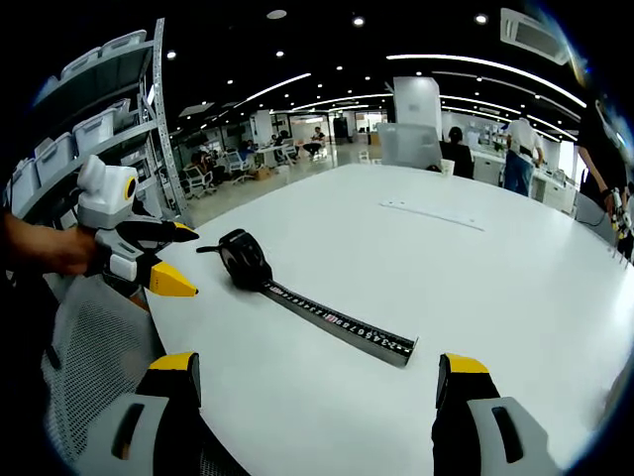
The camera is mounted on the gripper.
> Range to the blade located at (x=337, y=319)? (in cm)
Depth: 23.8 cm.
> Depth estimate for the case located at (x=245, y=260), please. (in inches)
Somewhere near 11.3 in.
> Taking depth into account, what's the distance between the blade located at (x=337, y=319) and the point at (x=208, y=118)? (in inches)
Best guess: 243.9 in.
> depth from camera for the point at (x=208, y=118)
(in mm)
It's roughly 4213 mm from the lens.
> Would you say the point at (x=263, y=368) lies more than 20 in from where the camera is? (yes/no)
No
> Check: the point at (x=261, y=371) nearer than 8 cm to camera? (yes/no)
No
